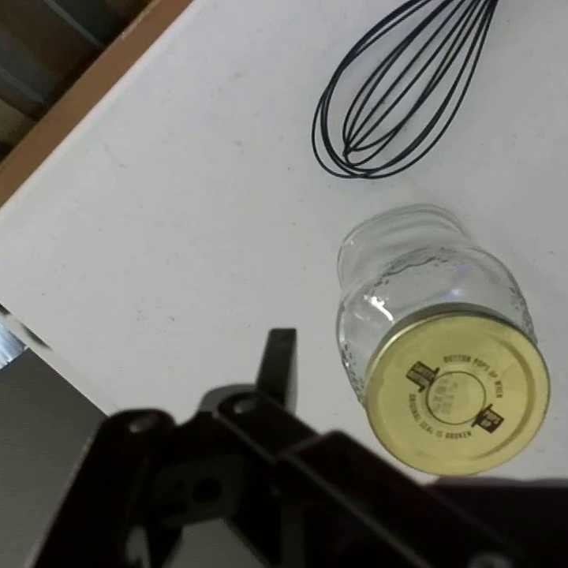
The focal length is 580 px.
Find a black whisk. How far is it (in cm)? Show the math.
Location: (406, 87)
Edges: (350, 49), (457, 112)
Size in the image = sqrt((457 - 350)^2 + (112 - 49)^2) = 124 px
True size ≈ 7.3 cm
Depth = focal length * true size / size in the image = 580 * 7.3 / 124 = 34.1 cm
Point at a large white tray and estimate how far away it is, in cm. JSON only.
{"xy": [200, 196], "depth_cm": 36.6}
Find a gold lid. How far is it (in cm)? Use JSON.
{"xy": [457, 390], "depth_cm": 20.4}
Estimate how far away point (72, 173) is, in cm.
36.2
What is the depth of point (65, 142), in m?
0.358
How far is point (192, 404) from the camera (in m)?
0.409
